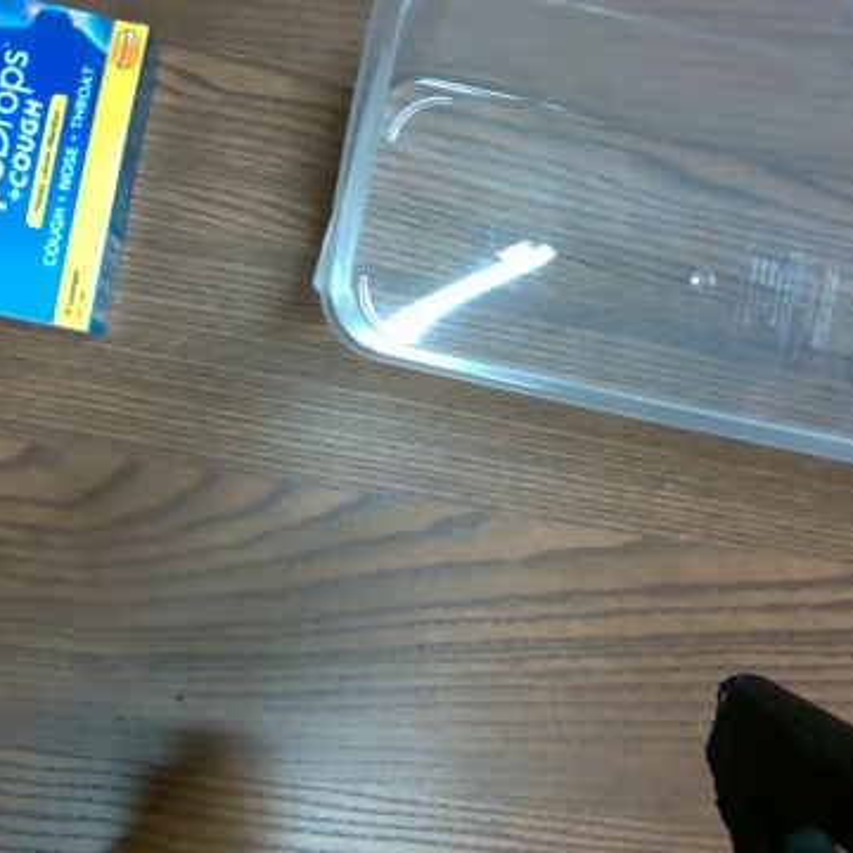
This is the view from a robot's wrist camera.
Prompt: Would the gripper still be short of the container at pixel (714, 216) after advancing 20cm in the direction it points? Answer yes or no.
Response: Yes.

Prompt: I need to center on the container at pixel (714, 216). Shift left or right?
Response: The answer is right.

